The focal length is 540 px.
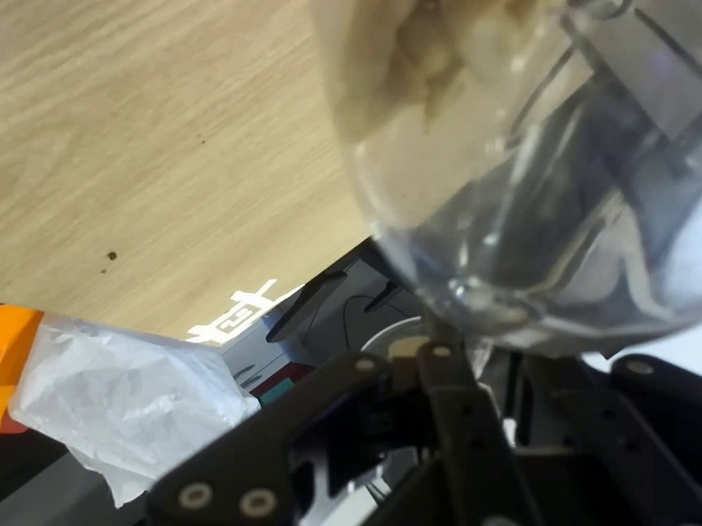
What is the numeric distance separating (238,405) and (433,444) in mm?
560

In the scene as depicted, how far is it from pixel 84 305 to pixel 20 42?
16.6cm

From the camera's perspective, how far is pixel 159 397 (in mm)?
572

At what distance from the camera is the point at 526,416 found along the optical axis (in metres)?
0.126

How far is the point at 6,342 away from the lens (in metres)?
0.500

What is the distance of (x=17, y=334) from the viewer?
0.501m

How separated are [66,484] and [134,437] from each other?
4.611 ft

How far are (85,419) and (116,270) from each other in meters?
0.336

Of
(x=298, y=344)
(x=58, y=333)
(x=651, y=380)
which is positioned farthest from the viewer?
(x=298, y=344)

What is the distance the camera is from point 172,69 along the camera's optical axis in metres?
0.214

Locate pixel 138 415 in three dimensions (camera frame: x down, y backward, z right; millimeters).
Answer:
(160, -571, -222)

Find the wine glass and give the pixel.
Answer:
(525,190)

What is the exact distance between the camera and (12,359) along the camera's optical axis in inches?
20.76

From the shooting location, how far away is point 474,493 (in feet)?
0.242

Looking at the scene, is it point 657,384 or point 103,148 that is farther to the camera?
point 103,148

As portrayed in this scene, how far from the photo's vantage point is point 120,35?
0.189 metres

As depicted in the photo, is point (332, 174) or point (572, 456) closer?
point (572, 456)

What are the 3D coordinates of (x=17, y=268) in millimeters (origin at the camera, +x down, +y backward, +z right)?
(2, -244, -147)
